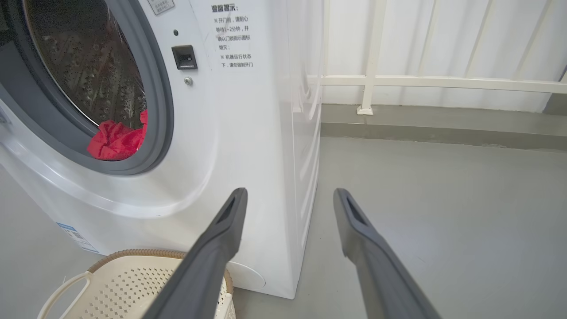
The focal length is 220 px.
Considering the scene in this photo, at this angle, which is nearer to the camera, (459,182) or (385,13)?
(459,182)

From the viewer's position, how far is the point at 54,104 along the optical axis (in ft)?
1.208

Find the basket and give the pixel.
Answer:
(124, 284)

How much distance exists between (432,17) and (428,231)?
2.930 ft

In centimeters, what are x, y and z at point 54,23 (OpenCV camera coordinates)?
(-44.9, -30.5, 39.7)

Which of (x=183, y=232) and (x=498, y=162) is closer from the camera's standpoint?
(x=183, y=232)

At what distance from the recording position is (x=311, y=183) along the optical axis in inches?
21.38

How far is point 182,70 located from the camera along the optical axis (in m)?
0.218

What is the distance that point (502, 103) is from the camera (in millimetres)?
1001

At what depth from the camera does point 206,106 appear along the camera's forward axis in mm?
234

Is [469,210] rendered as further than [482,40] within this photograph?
No

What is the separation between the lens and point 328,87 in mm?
1164

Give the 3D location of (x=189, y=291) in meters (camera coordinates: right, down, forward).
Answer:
(-0.025, 0.031, 0.058)

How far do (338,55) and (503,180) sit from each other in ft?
2.849

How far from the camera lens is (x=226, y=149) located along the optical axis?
0.799ft

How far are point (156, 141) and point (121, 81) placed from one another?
0.460 metres

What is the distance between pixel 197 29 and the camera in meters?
0.190

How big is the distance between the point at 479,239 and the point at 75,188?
3.059 ft
